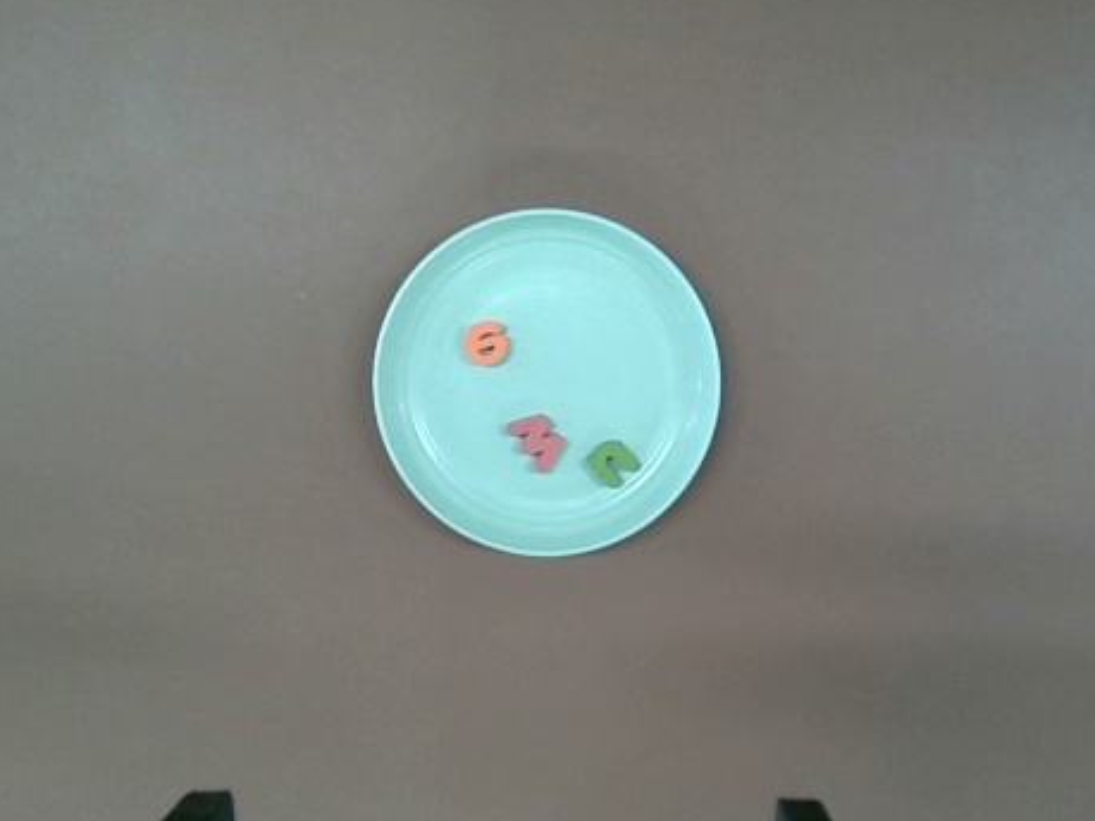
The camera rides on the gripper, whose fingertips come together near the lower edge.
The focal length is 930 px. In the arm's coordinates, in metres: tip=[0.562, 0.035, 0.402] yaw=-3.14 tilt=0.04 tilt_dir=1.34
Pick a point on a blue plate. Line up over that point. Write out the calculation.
Blue plate: pixel (611, 359)
Spot straight below the gripper: (555, 478)
Gap right in the picture ≈ 0.034 m
Gap up in the picture ≈ 0.071 m
Picture right, in the arm's axes = (cos(yaw), sin(yaw)) = (cos(-3.14), sin(-3.14)) = (-1.000, -0.002)
Picture up, in the arm's axes = (-sin(yaw), cos(yaw)) = (0.002, -1.000)
Move = gap right × picture right + gap up × picture up = 0.034 × (-1.000, -0.002) + 0.071 × (0.002, -1.000) = (-0.034, -0.071) m
New position = tip + move = (0.562, 0.035) + (-0.034, -0.071) = (0.528, -0.036) m
Length of the move = √((-0.034)² + (-0.071)²) = 0.079 m
Lined up before the move (within 0.02 m)? 0.079 ≥ 0.02, so no
